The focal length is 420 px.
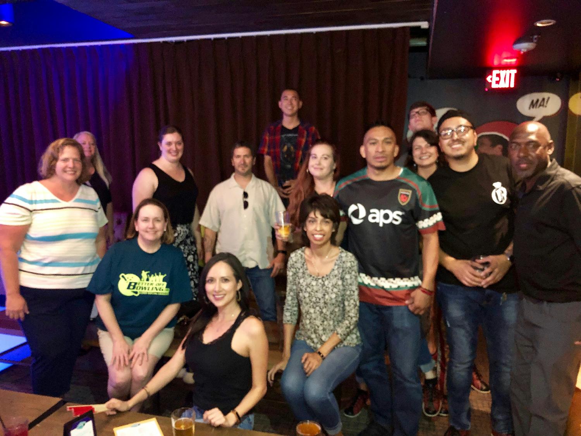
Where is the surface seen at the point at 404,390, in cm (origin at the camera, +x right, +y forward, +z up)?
(58, 211, -87)

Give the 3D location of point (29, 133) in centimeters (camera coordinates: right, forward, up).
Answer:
(-311, 498, 101)

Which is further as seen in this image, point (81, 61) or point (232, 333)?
point (81, 61)

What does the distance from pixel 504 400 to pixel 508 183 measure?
112 cm

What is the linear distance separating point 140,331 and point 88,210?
74 centimetres

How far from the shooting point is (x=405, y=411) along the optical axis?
6.95 feet

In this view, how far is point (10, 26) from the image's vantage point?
4172 millimetres

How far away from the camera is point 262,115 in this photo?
168 inches

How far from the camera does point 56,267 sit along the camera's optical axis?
2252 millimetres

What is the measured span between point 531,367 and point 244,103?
3.41 metres

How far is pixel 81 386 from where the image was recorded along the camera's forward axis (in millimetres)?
2979

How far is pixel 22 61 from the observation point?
15.9 feet

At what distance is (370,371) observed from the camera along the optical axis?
2250 millimetres

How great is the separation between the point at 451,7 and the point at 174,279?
228 cm

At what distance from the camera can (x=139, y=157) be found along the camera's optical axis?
15.2ft

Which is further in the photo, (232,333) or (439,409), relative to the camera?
(439,409)

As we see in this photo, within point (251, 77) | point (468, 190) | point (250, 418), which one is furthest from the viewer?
point (251, 77)

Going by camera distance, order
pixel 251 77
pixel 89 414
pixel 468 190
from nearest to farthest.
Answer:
pixel 89 414 < pixel 468 190 < pixel 251 77

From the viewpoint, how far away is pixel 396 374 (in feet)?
6.98

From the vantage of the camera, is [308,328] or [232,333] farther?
[308,328]

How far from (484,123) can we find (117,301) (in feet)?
12.9

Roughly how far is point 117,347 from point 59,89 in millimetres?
3808

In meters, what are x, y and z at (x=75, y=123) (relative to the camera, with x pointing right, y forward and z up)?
(-2.49, 4.83, 1.09)
